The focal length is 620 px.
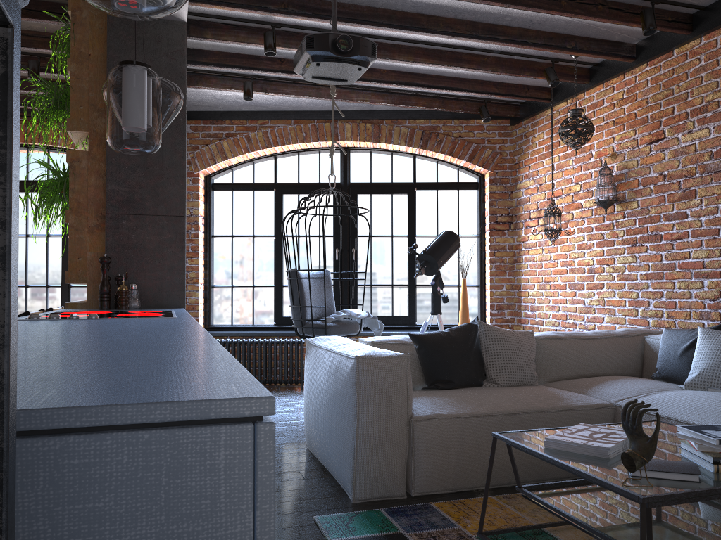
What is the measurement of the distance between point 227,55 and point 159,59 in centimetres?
139

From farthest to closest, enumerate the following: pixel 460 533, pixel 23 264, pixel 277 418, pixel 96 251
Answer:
pixel 23 264
pixel 277 418
pixel 96 251
pixel 460 533

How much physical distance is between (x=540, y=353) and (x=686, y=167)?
1629 mm

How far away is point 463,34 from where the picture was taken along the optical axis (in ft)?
13.5

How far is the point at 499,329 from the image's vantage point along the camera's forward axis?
3.57m

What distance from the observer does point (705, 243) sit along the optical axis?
4004 mm

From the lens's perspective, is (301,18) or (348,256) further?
(348,256)

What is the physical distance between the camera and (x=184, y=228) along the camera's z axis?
3.40 metres

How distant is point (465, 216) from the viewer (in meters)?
43.6

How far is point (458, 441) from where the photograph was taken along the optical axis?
286 cm

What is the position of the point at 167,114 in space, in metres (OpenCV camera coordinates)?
(-0.89, -0.74, 2.90)

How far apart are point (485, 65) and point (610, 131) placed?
1.11 meters

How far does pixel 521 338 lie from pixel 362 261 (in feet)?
133

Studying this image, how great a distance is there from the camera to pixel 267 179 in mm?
43870

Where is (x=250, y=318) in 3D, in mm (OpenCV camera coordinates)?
(-7671, 3125, 43468)

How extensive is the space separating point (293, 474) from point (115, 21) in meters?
2.56

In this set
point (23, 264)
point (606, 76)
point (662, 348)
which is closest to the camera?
point (662, 348)

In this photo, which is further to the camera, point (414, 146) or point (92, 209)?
point (414, 146)

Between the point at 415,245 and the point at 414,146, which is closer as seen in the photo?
the point at 415,245

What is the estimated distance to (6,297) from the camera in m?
0.32

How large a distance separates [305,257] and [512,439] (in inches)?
1657

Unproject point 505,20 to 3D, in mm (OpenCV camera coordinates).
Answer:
(960, -1687, 4142)

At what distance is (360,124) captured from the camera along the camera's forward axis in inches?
245
